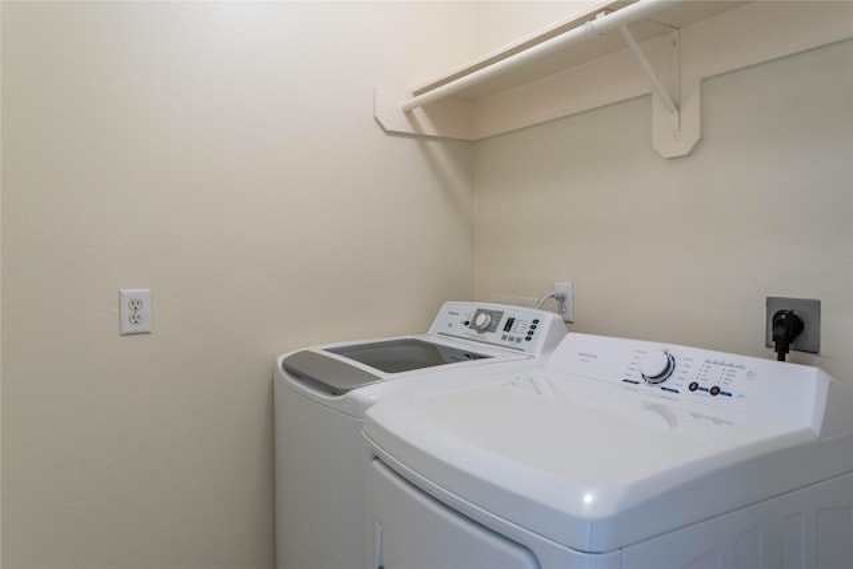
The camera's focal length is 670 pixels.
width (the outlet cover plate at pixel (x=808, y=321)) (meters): 0.13
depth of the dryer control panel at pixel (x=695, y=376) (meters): 1.32
